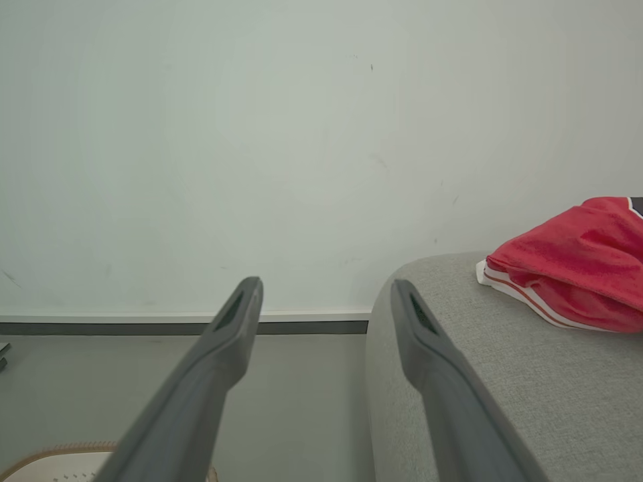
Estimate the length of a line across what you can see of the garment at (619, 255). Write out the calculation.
Physical span ~ 11.5 cm
Edge pixels: (608, 331), (629, 197)
Apparent span = sqrt((629 - 608)**2 + (331 - 197)**2) = 136 px
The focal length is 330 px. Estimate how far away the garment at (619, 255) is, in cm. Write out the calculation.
Distance = focal length * physical span / apparent span = 330 * 11.5 / 136 = 27.9 cm
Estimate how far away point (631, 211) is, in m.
0.262
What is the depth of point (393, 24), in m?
0.532
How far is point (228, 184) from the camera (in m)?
0.668
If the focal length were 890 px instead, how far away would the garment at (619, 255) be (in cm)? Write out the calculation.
Distance = focal length * physical span / apparent span = 890 * 11.5 / 136 = 75.3 cm
